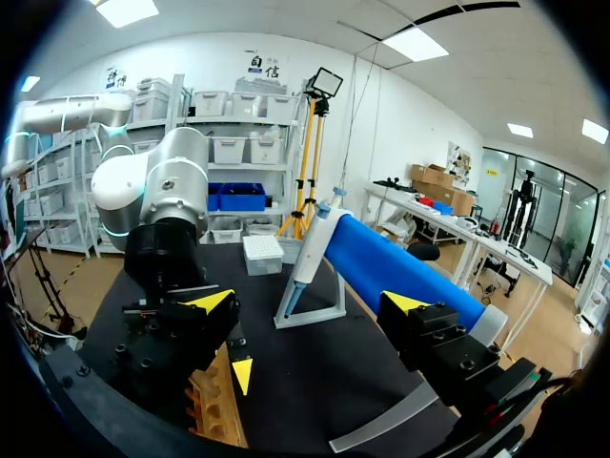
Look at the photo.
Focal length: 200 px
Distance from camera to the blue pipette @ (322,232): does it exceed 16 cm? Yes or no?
yes
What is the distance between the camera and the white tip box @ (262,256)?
54.1 cm
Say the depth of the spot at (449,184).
300.9 cm
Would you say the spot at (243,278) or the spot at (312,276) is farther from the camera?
the spot at (243,278)
